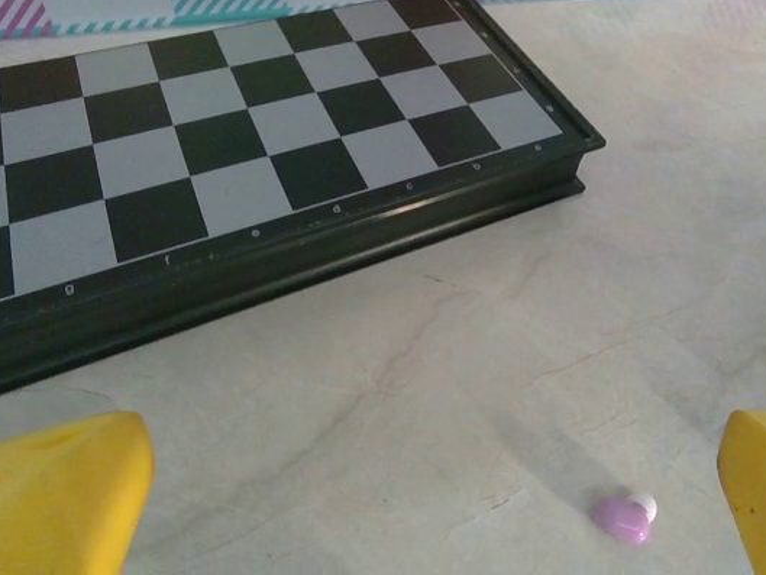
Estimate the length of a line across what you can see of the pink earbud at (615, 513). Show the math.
Real size ≈ 2.4 cm
Opposite edges: (592, 508), (652, 521)
Size in pixels = sqrt((652 - 592)^2 + (521 - 508)^2) = 61 px
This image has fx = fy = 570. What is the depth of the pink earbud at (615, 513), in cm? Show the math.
Depth = focal length * real size / size in pixels = 570 * 2.4 / 61 = 22.4 cm
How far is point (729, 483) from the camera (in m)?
0.090
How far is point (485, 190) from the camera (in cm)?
30.9
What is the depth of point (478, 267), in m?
0.314
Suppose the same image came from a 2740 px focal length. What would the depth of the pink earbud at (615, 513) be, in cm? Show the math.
Depth = focal length * real size / size in pixels = 2740 * 2.4 / 61 = 107.8 cm
